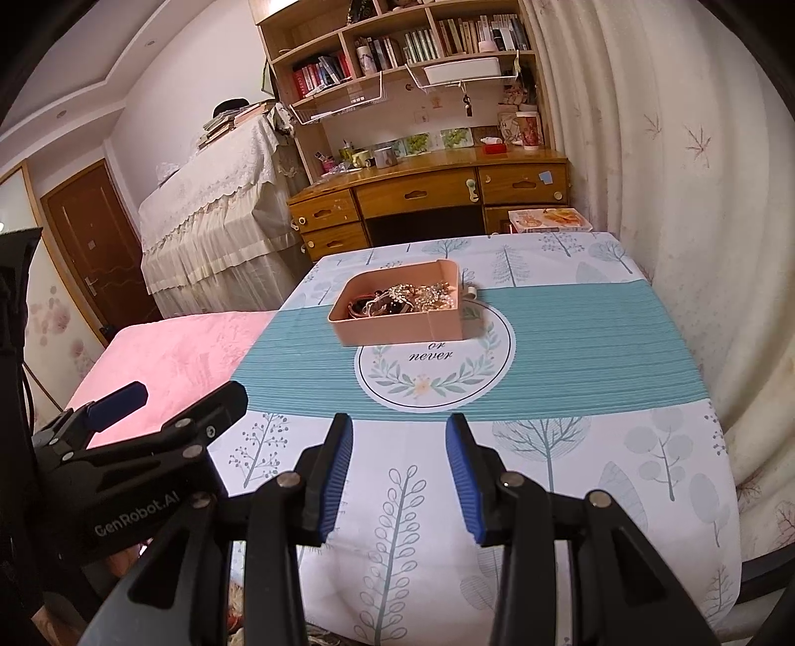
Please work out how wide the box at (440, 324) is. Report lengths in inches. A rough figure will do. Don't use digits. seven inches
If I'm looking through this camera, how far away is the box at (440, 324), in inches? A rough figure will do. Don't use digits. fourteen inches
